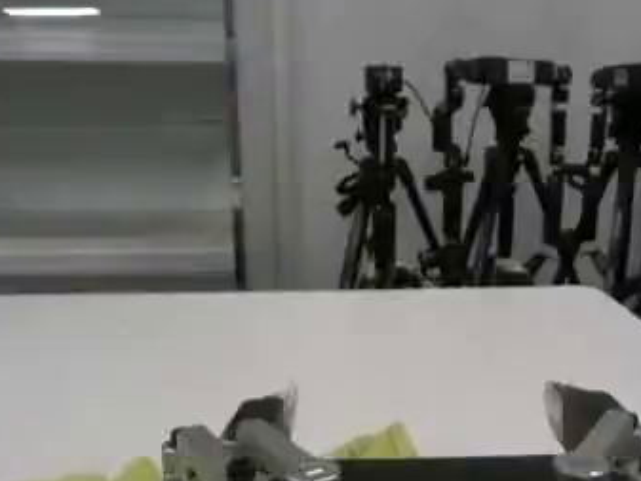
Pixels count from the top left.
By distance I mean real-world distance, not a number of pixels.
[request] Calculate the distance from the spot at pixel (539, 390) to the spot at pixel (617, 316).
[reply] 20.6 centimeters
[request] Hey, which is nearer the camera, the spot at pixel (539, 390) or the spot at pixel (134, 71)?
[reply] the spot at pixel (539, 390)
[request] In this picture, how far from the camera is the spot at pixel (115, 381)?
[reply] 49.3 centimeters
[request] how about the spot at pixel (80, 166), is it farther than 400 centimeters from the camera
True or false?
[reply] false
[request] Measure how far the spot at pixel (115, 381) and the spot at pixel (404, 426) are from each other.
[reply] 22.8 centimeters
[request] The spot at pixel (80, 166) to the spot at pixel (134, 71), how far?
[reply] 25.3 centimeters
